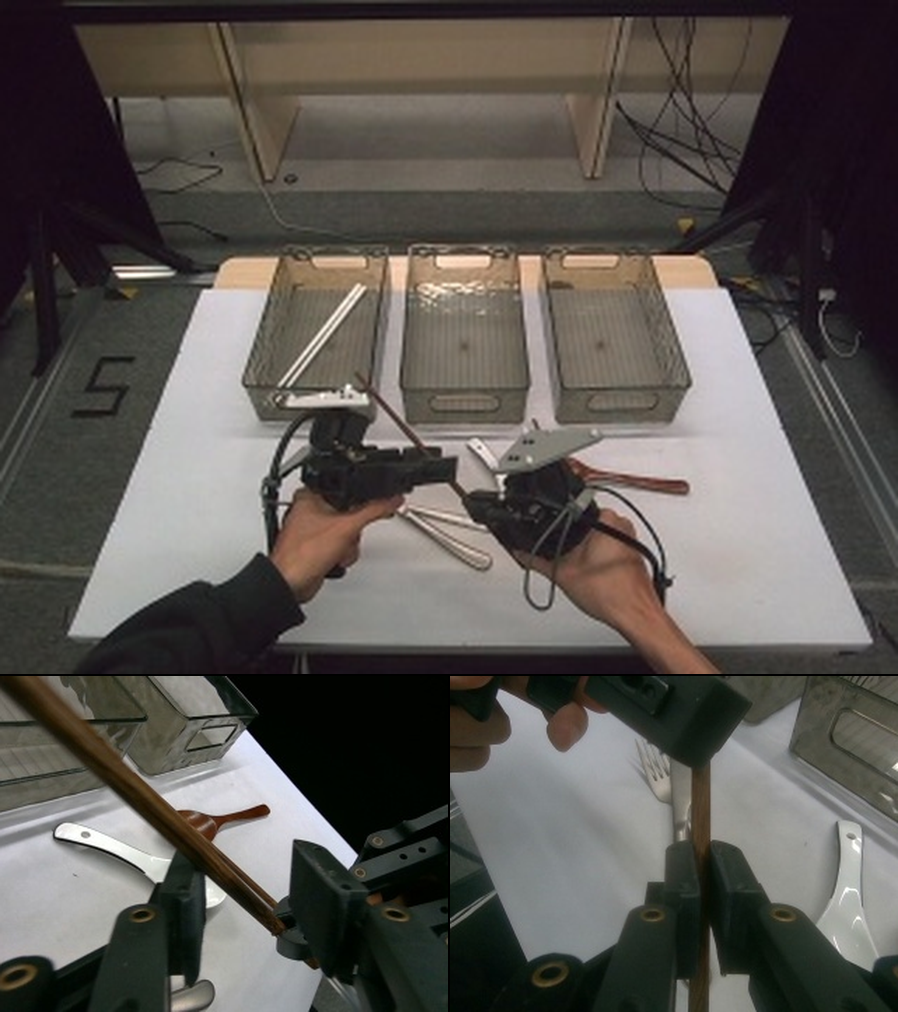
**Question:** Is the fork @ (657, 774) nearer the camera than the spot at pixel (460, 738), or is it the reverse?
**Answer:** The spot at pixel (460, 738)

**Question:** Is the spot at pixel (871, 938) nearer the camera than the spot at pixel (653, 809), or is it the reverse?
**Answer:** The spot at pixel (871, 938)

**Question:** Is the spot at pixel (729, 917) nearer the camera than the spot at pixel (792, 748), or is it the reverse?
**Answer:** The spot at pixel (729, 917)

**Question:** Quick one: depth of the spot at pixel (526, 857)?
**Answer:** 9.5 inches

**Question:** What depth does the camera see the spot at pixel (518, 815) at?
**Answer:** 10.4 inches

